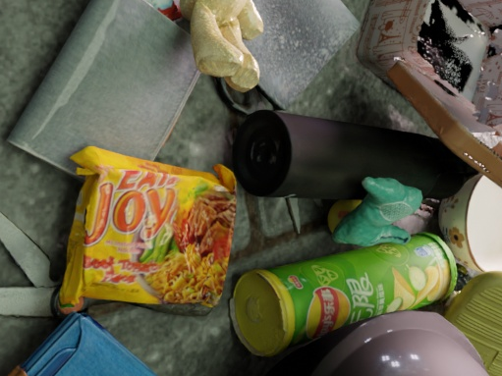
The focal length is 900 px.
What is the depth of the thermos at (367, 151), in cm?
77.9
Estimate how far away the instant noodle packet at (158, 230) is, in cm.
63.5
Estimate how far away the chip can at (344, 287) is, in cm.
79.5
